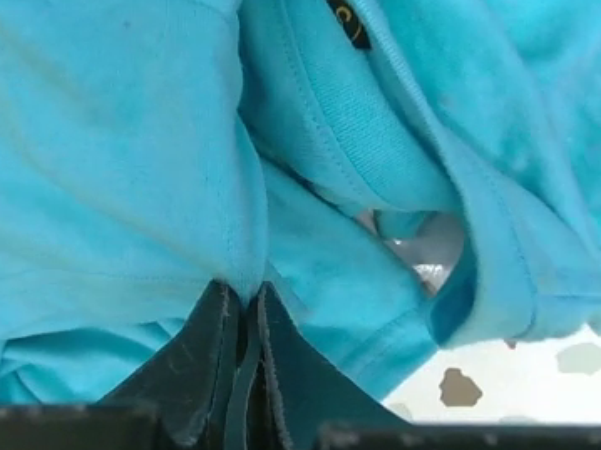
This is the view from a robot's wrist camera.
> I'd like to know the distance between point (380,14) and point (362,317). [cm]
approx 10.5 centimeters
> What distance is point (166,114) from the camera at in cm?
Approximately 15.0 centimeters.
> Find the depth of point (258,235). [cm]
Roughly 15.9 centimeters.
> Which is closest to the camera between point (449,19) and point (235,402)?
Point (235,402) is closer.
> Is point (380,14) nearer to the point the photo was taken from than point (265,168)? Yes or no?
Yes
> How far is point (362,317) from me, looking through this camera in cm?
22.5 centimeters or so.
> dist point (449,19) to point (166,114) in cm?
Straight line: 7.1 centimeters.
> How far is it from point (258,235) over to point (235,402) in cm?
About 7.6 centimeters.
